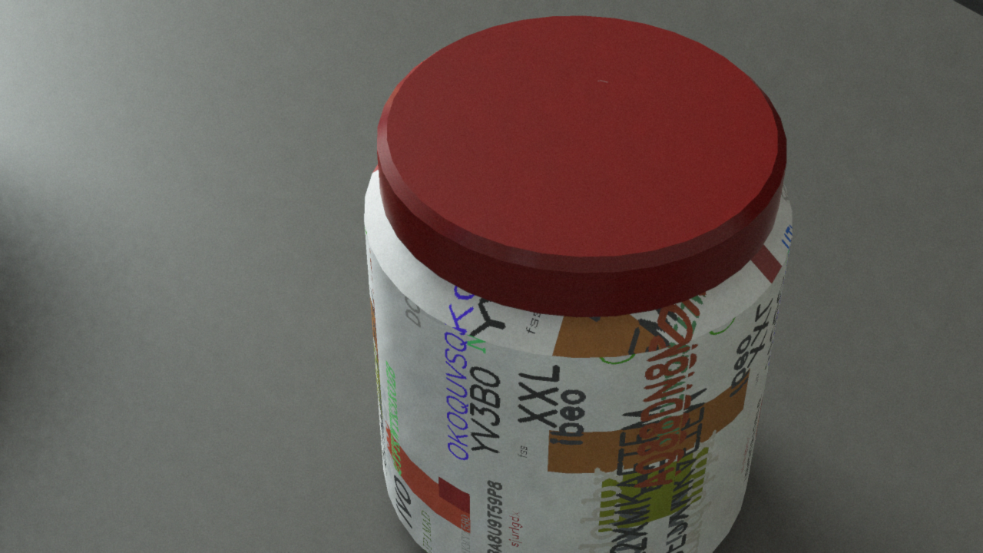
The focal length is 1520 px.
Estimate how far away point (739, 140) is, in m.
0.290
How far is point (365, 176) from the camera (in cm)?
44.6
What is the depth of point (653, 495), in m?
0.308
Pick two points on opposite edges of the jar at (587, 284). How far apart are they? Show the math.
Physical size ≈ 8.1 cm
Endpoints: (369, 284), (782, 284)
Apparent size = 782 − 369 = 413 px
